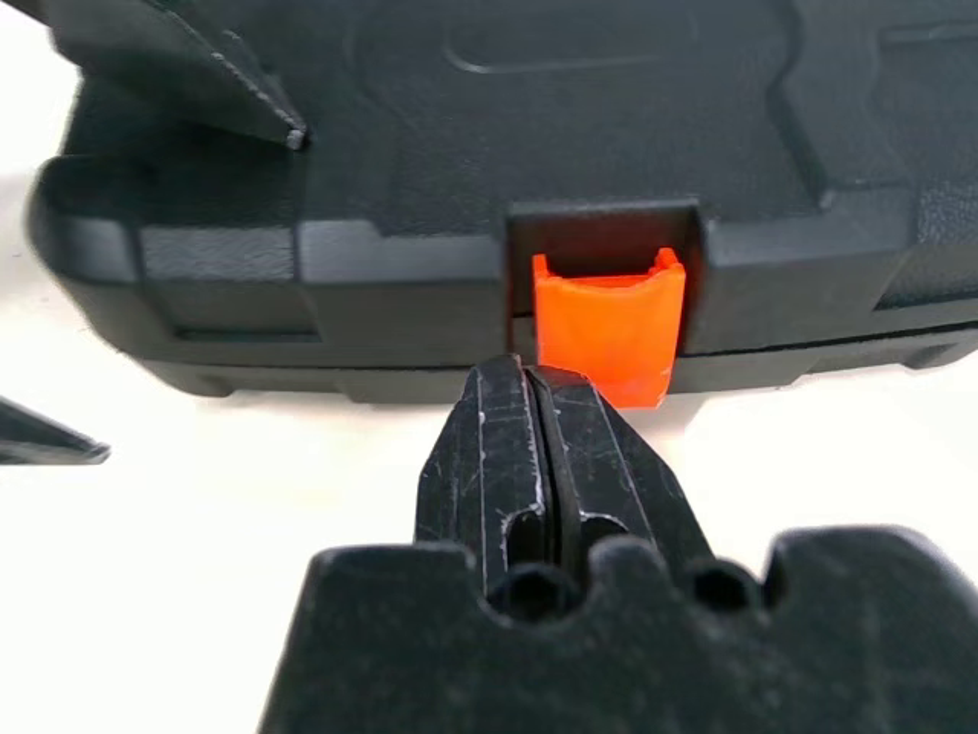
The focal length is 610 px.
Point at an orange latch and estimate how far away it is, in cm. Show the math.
Location: (608, 328)
Opposite edges: (536, 334), (678, 327)
Size in pixels = sqrt((678 - 536)^2 + (334 - 327)^2) = 142 px
Actual size: about 2.9 cm
Depth = focal length * actual size / size in pixels = 610 * 2.9 / 142 = 12.5 cm
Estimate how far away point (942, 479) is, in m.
0.158
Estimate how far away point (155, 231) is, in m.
0.123
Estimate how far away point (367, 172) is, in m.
0.126
